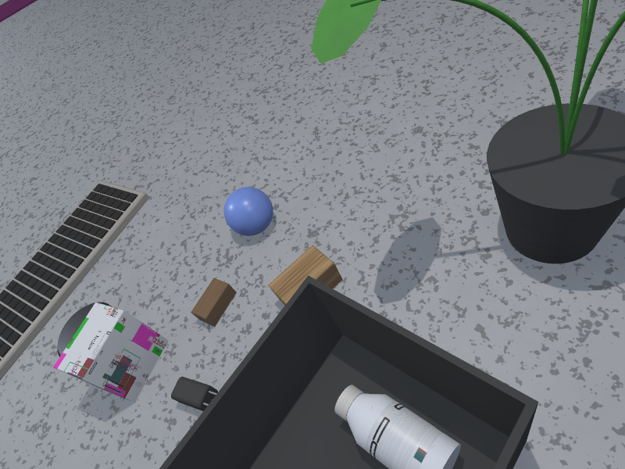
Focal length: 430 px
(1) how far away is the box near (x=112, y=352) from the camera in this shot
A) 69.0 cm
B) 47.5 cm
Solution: B) 47.5 cm
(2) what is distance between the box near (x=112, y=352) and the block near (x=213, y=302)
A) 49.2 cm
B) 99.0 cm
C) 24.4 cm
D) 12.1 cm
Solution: D) 12.1 cm
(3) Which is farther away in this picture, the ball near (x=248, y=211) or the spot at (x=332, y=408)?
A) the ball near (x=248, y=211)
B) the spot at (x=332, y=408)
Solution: A) the ball near (x=248, y=211)
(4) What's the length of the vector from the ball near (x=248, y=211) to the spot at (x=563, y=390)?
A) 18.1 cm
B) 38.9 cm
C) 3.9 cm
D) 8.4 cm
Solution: B) 38.9 cm
